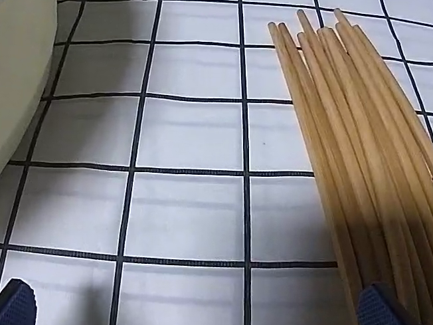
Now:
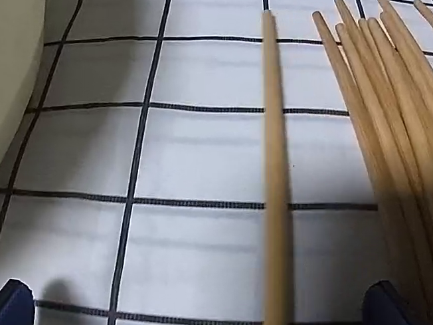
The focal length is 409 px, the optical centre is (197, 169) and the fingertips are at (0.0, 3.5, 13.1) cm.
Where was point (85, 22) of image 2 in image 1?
[87, 26]
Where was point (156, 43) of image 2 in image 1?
[149, 46]
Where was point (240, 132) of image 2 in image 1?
[222, 118]
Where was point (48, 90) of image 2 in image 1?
[57, 82]
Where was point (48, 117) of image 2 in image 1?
[58, 104]
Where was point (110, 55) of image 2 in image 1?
[110, 55]
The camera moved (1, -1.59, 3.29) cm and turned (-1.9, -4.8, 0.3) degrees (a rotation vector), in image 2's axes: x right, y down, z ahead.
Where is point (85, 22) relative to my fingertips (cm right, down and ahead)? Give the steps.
Same point in image 1: (87, 26)
Lens distortion: noticeable, but triangulation still works here
With the camera's turn undone = (87, 26) rotated by (1.9, 4.8, -0.3) degrees = (121, 14)
Parallax in x = 121 − 85 = 36 px
Pixels from centre = 121 − 197 = -76 px
Depth = (focal length × move right − pixels from centre × move ahead) / parallax = (409 × 1 − (-76) × 3.29) / 36 = (409 − (-250.04)) / 36 = 659.04 / 36 = 18.3 cm
Right of the camera ≈ -5.4 cm
Down from the camera ≈ -7.1 cm
Offset = (right, down, depth) − fingertips = (-5.4, -7.1, 18.3) − (0.0, 3.5, 13.1) = (-5.4, -10.6, 5.2) cm
Would closing now pinch that exact spot? no
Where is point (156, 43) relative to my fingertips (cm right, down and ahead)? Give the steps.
Same point in image 1: (149, 46)
Lens distortion: small
With the camera's turn undone = (149, 46) rotated by (1.9, 4.8, -0.3) degrees = (182, 32)
Parallax in x = 182 − 156 = 26 px
Pixels from centre = 182 − 197 = -15 px
Depth = (focal length × move right − pixels from centre × move ahead) / parallax = (409 × 1 − (-15) × 3.29) / 26 = (409 − (-49.35)) / 26 = 458.35 / 26 = 17.6 cm
Right of the camera ≈ -1.9 cm
Down from the camera ≈ -5.6 cm
Offset = (right, down, depth) − fingertips = (-1.9, -5.6, 17.6) − (0.0, 3.5, 13.1) = (-1.9, -9.1, 4.5) cm
Would closing now pinch that exact spot? no
